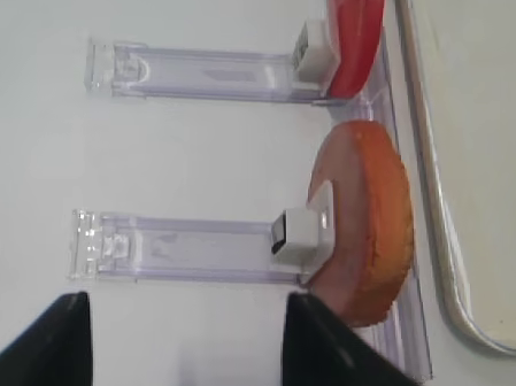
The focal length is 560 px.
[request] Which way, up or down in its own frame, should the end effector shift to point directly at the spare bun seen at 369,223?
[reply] Down
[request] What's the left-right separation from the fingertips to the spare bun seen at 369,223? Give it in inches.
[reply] Right: 2.8 inches
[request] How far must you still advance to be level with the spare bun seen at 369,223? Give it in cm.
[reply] 9.6 centimetres
